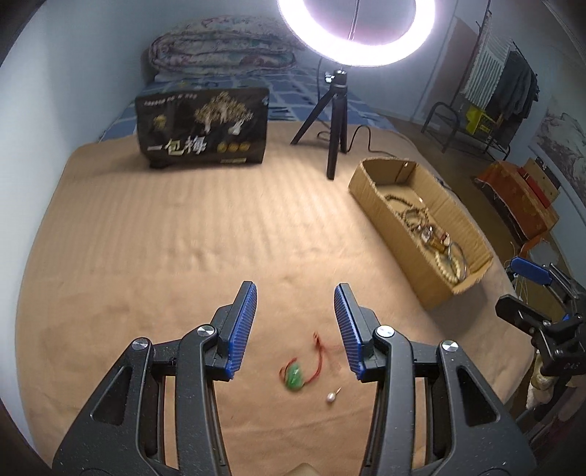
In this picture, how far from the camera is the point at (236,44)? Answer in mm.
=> About 729 mm.
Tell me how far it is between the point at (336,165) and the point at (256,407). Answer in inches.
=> About 17.1 in.
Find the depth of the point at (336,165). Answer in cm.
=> About 44.8 cm.
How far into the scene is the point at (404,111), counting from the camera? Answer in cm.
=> About 175.9 cm.
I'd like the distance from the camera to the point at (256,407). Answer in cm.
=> About 17.1 cm.
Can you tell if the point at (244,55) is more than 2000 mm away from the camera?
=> No.
